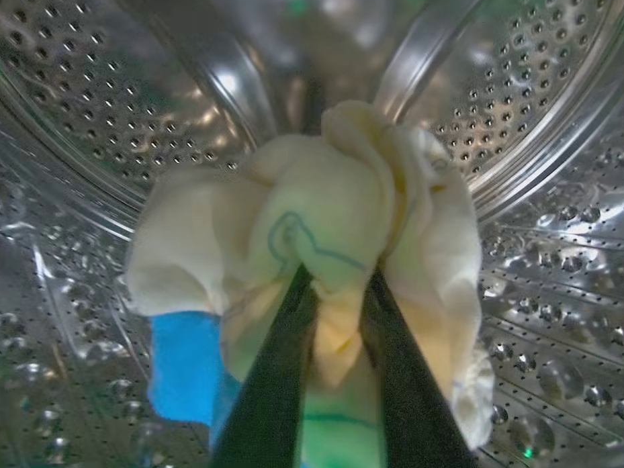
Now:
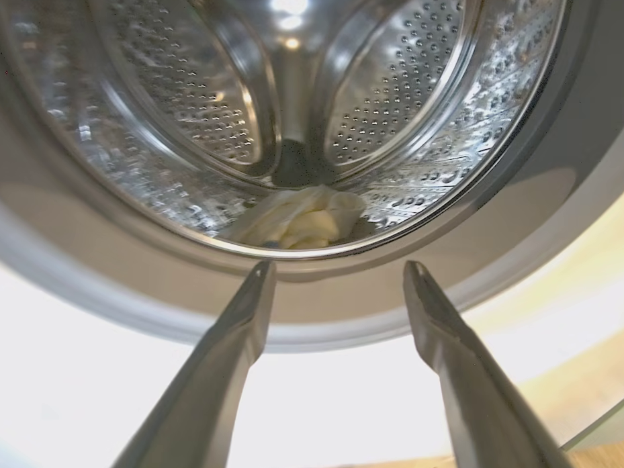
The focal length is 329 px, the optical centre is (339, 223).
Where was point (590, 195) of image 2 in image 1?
out of view
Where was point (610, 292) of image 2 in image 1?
out of view
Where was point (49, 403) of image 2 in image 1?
out of view
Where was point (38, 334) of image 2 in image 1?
out of view
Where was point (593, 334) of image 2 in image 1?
out of view
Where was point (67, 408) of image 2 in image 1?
out of view
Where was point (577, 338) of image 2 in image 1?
out of view
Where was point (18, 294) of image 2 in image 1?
out of view
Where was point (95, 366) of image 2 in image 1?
out of view
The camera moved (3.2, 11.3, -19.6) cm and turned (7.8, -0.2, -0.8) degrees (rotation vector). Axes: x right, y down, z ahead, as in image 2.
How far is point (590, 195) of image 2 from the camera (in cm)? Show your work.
In image 1: out of view, so can't triangulate
Depth by eye ≈ 15.4 cm
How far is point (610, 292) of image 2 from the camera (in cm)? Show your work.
In image 1: out of view, so can't triangulate
Depth by eye ≈ 19.3 cm
